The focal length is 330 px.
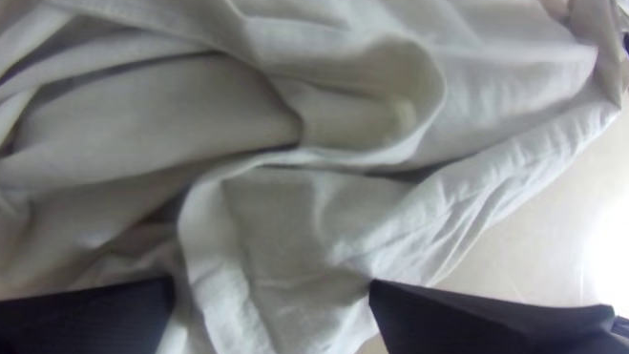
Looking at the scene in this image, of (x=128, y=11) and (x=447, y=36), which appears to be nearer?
(x=128, y=11)

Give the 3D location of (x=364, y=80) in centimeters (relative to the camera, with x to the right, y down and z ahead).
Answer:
(1.6, -3.0, 9.9)

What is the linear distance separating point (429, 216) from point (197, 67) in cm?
8.8

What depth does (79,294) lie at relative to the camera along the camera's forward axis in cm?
5.7

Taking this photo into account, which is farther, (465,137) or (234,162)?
(465,137)

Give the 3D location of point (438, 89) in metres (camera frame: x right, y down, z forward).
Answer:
(0.039, -0.028, 0.096)

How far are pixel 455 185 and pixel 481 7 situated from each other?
88 mm

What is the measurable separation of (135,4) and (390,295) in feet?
0.369

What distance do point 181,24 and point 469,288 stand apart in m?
0.176

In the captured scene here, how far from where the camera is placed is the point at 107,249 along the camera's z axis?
0.090 meters

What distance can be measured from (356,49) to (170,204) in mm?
73

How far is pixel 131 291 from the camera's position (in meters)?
0.070

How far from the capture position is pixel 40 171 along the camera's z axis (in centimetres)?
7.4

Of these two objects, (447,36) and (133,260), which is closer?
(133,260)

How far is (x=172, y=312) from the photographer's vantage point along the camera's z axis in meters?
0.092

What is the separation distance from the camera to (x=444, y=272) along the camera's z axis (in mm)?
123

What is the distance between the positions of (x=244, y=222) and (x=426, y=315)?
0.193ft

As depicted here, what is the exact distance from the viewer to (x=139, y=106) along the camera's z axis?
8.6 centimetres

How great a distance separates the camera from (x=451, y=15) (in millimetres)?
115

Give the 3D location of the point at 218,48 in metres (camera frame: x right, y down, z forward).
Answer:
(-0.027, -0.038, 0.088)

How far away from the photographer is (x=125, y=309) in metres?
0.067
